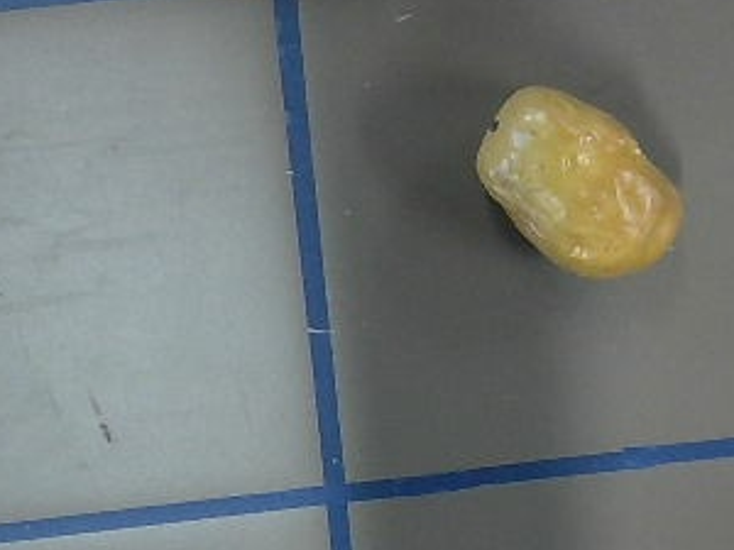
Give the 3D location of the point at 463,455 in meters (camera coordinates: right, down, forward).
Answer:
(0.044, 0.083, 0.517)

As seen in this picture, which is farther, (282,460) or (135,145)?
(282,460)

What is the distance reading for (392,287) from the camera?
1.636ft

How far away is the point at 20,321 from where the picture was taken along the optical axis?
484mm

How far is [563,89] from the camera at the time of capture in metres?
0.492

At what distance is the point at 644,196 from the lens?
46.4cm

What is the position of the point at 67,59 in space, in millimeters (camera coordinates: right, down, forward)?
(-123, -88, 466)

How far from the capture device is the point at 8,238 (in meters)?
0.477

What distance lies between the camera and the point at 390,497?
0.517 metres

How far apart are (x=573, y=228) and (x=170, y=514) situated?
221 mm

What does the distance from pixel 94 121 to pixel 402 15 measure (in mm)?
136

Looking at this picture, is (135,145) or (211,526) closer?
(135,145)

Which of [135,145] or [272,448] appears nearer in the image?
[135,145]

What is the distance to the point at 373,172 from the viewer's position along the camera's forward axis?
48.9 cm

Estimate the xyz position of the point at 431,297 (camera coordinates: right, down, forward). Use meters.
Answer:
(0.029, 0.010, 0.501)

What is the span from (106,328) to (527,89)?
205 mm

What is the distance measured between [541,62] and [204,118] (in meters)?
0.145

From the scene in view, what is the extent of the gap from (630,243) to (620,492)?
0.130 m

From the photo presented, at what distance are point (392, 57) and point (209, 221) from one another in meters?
0.104

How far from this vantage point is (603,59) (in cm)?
49.1

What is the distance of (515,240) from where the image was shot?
0.501 metres
